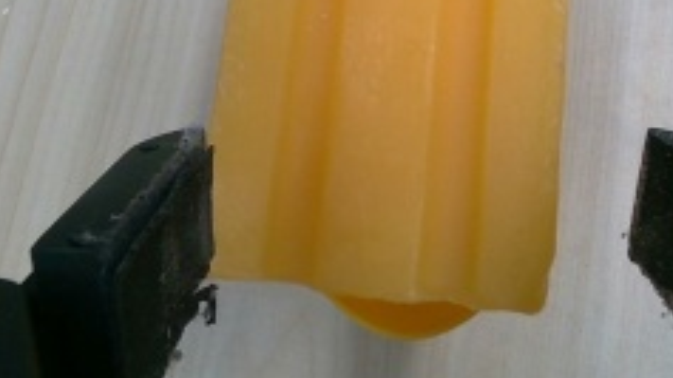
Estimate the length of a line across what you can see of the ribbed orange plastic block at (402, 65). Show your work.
Actual size ≈ 7.0 cm
Edge pixels: (224, 57), (564, 73)
Size in pixels = √((564 − 224)² + (73 − 57)²) = 340 px
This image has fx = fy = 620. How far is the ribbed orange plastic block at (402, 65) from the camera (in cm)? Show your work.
Depth = focal length × actual size ÷ size in pixels = 620 × 7.0 ÷ 340 = 12.8 cm
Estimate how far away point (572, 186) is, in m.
0.200
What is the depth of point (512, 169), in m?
0.121
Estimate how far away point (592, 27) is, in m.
0.208
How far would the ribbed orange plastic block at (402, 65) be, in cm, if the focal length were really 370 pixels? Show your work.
Depth = focal length × actual size ÷ size in pixels = 370 × 7.0 ÷ 340 = 7.6 cm
